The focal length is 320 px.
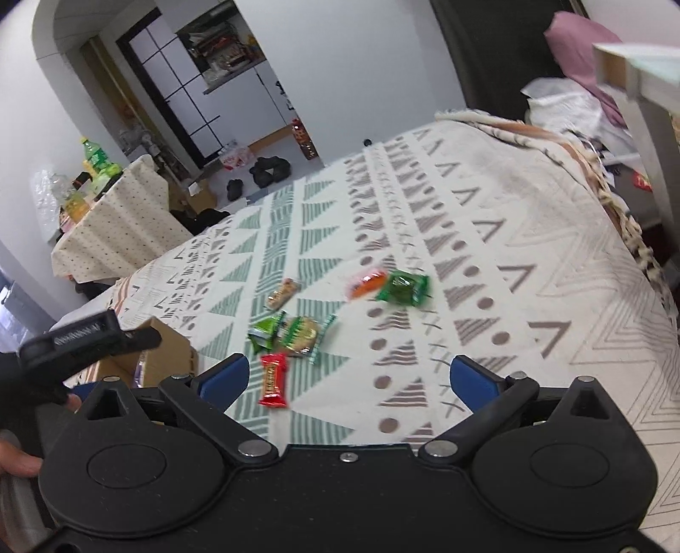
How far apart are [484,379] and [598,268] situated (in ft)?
0.826

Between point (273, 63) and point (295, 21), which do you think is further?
point (273, 63)

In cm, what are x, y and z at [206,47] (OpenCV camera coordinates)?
(-132.5, -217.6, 214.3)

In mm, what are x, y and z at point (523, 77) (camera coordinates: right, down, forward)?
(353, -409, 472)

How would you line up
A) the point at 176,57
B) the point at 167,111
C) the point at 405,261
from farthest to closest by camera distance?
1. the point at 167,111
2. the point at 176,57
3. the point at 405,261

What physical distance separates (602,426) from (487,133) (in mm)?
554

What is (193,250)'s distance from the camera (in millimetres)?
710

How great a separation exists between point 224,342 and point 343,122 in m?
1.351

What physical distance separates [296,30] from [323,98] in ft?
1.225

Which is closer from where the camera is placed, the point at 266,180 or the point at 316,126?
the point at 316,126

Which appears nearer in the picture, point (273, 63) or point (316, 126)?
point (273, 63)

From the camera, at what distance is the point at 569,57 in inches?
15.22

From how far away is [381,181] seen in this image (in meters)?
0.534

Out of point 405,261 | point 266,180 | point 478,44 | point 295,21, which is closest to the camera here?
point 405,261

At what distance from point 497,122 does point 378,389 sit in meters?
0.478

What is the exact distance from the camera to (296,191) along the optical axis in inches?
25.88

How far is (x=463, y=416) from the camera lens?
236 millimetres

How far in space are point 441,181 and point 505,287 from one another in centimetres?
22.5

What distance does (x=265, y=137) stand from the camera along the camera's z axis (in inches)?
99.76

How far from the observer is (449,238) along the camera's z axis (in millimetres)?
376

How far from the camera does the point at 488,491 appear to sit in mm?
42

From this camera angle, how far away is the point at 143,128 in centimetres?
247.3

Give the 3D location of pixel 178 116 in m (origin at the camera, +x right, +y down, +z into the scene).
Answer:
(-1.776, -1.702, 2.640)
